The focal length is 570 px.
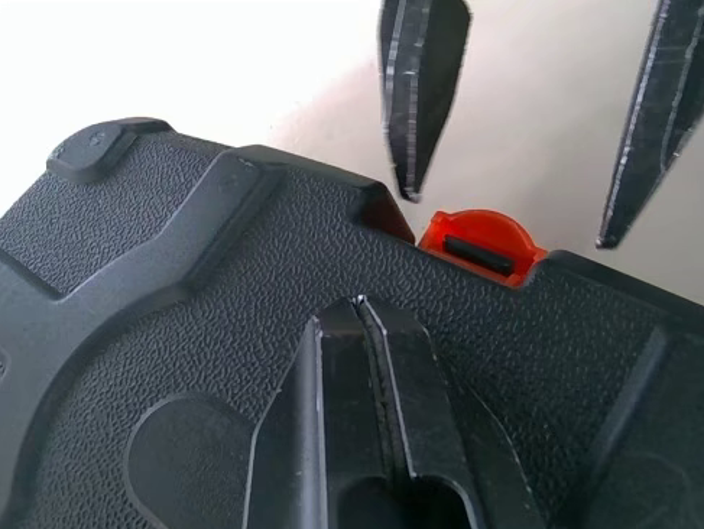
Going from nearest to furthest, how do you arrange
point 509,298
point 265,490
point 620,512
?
1. point 265,490
2. point 620,512
3. point 509,298

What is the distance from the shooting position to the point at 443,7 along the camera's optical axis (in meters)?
0.125

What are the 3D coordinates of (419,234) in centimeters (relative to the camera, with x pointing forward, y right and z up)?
(17.3, 2.0, 0.9)

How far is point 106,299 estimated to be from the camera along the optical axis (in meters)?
0.122

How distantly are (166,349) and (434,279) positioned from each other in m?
0.055

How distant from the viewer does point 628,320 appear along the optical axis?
0.317 feet

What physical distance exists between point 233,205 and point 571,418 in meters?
0.080

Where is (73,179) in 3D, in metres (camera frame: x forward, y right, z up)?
(0.150, -0.075, 0.023)

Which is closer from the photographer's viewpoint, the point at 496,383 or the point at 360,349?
the point at 360,349

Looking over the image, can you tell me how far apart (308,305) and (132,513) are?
0.050 meters

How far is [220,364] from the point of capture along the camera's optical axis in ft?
0.357

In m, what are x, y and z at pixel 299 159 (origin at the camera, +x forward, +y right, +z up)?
(0.134, -0.012, 0.024)

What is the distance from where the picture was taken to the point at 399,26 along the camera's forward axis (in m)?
0.124

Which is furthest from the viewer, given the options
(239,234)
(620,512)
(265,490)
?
(239,234)

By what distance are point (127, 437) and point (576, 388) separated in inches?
3.18

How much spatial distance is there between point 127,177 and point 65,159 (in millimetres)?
21

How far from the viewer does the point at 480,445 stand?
65 millimetres

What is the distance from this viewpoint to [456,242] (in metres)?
0.123

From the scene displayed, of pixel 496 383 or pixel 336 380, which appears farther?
pixel 496 383

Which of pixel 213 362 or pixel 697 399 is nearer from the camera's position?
pixel 697 399

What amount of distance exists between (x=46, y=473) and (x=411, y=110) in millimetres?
106

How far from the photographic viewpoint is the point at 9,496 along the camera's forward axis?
0.103 meters

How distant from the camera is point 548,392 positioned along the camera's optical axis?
94 millimetres
